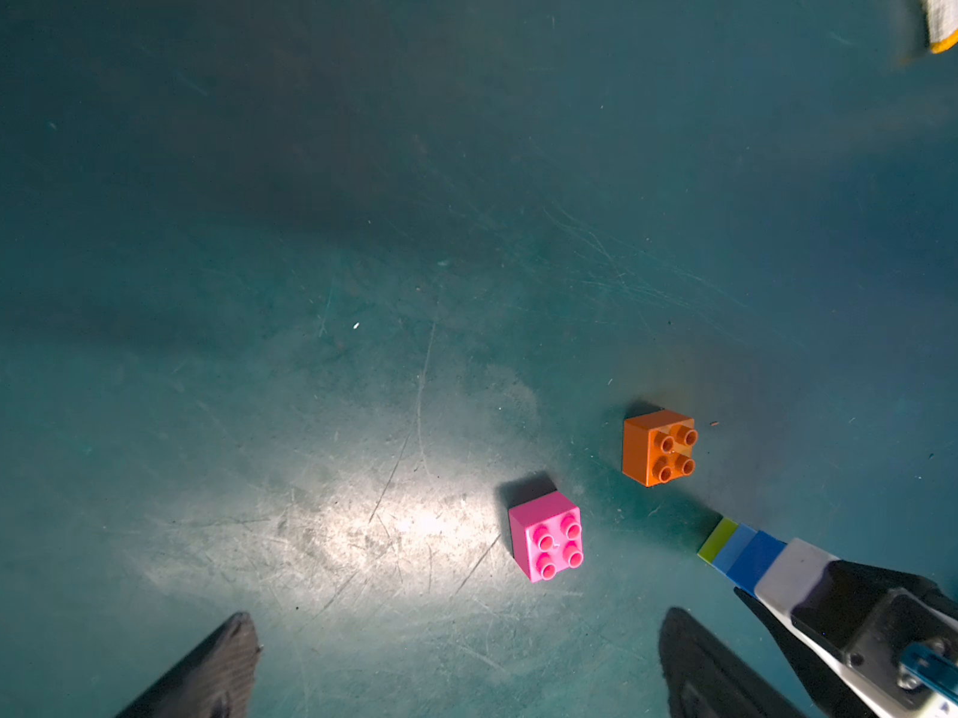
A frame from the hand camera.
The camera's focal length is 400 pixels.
How big is the sideways gap from the hand to the lime green brick at (726, 527), and which way?
a) 17.6 cm left
b) 17.6 cm right
-> b
how far sideways is the orange brick at (658, 435) from the tool tip
a) 10.5 cm left
b) 10.5 cm right
-> b
Which way should I jog the tool to line it up with the pink brick at (546, 519), left or right?
a) left
b) right
-> b
Still short of the pink brick at (546, 519) after the jaws advance 6.8 cm straight ahead?
a) No
b) Yes
-> b
